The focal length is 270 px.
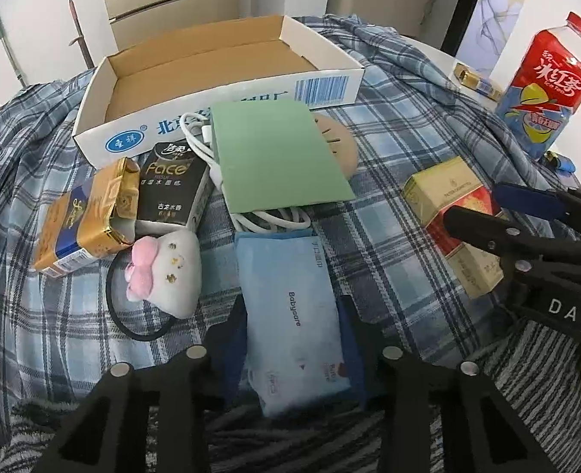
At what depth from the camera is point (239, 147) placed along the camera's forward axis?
0.140m

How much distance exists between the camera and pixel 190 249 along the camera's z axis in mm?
117

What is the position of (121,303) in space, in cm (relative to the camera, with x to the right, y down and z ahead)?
(-9.5, 3.8, 12.4)

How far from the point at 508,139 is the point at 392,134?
4.66 inches

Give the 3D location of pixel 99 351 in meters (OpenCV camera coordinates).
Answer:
(-0.108, 0.065, 0.109)

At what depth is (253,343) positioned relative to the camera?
0.308ft

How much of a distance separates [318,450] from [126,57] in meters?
0.395

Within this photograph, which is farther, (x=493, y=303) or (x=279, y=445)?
(x=493, y=303)

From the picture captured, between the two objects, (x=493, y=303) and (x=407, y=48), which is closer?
(x=493, y=303)

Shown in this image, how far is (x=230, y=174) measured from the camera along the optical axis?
12.9 cm

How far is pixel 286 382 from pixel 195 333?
0.058 metres

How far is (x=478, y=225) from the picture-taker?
11.1cm

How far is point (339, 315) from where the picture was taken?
103 millimetres

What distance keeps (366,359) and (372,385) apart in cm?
1.1

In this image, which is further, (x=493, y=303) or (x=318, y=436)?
(x=493, y=303)

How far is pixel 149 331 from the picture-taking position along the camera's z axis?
0.394 feet

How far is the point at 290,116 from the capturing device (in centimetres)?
16.5
